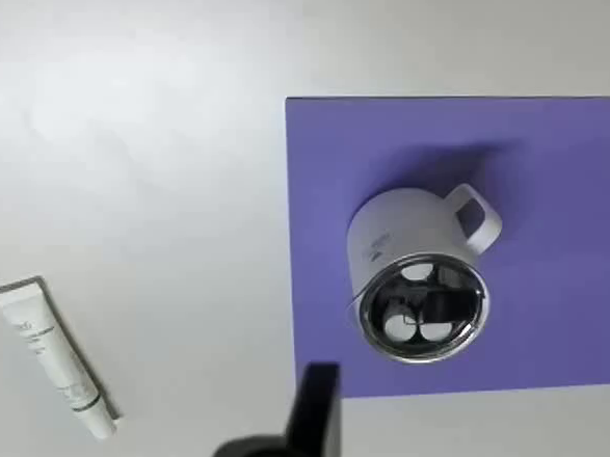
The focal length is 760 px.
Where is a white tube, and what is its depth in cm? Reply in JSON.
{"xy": [21, 301], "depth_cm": 54.4}
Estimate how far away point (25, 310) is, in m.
0.546
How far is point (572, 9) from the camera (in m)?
0.493
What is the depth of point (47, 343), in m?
0.558
